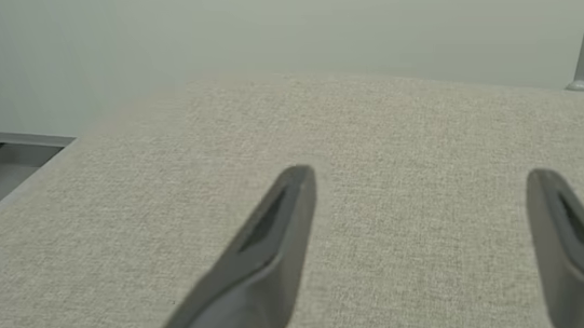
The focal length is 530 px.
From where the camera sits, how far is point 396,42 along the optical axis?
28.80 inches

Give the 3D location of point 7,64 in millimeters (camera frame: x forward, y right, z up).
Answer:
(934, -447, 161)

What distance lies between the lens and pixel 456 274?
9.39 inches

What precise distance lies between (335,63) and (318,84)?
344 millimetres

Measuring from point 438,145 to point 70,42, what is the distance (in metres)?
0.715

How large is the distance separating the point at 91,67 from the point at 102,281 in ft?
2.258

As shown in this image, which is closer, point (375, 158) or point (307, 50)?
point (375, 158)

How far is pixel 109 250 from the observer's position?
29.3 centimetres

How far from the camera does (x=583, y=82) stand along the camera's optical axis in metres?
0.684

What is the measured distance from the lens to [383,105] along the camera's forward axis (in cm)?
39.3

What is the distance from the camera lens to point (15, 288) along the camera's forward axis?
282 mm

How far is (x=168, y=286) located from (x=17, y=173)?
0.897 meters

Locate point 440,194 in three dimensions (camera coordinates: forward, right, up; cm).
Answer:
(28.8, 8.4, -1.7)

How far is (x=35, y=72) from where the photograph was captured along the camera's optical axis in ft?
3.046

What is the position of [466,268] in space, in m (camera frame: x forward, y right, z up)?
(0.241, 0.083, -0.050)

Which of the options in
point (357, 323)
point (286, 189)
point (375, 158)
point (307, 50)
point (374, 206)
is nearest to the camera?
point (286, 189)

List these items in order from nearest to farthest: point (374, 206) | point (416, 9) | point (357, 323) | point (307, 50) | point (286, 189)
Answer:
point (286, 189) → point (357, 323) → point (374, 206) → point (416, 9) → point (307, 50)

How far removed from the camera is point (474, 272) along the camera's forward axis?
23.8 cm

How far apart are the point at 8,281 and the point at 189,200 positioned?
0.094m

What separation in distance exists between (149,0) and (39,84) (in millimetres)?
268

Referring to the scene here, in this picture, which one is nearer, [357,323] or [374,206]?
[357,323]

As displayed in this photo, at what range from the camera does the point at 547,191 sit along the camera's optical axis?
0.090 metres

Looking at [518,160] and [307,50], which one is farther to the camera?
[307,50]
